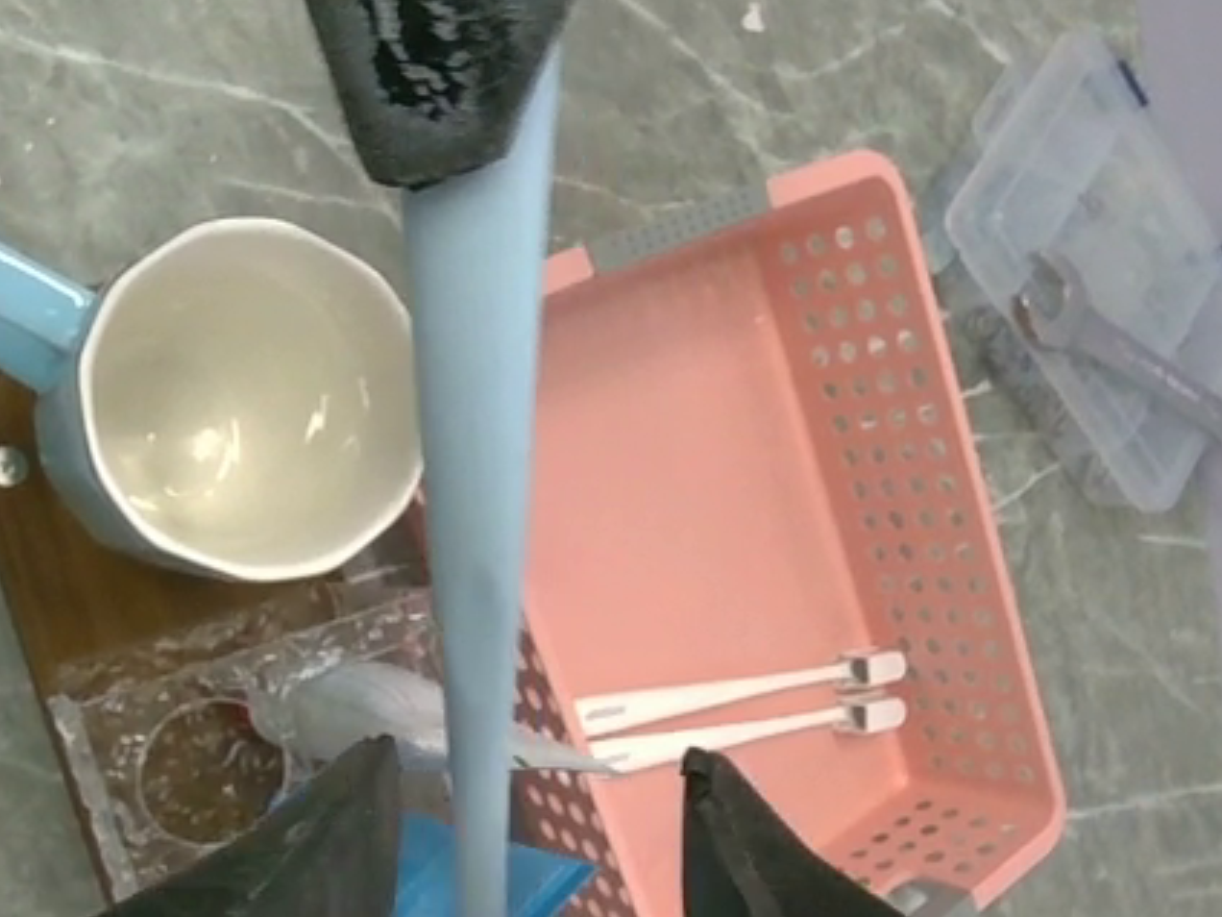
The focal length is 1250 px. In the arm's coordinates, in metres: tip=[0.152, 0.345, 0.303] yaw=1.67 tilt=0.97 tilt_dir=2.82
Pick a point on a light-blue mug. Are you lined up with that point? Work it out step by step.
Light-blue mug: pixel (214, 373)
Where the gripper would land if lowered straight down: (516, 764)
Error right in the image ≈ 0.017 m (measured in the arm's xy plane; from this camera angle, the point appears left of the landing spot)
Error up in the image ≈ 0.083 m
Image right, in the arm's axes = (cos(yaw), sin(yaw)) = (cos(1.67), sin(1.67)) = (-0.099, 0.995)
Image up, in the arm's axes = (-sin(yaw), cos(yaw)) = (-0.995, -0.099)
Move = error right × image right + error up × image up = 0.017 × (-0.099, 0.995) + 0.083 × (-0.995, -0.099) = (-0.084, 0.009) m
New position = tip + move = (0.152, 0.345) + (-0.084, 0.009) = (0.068, 0.354) m
Distance to move = √((-0.084)² + 0.009²) = 0.084 m
Lined up (within 0.02 m)? 0.084 ≥ 0.02, so no
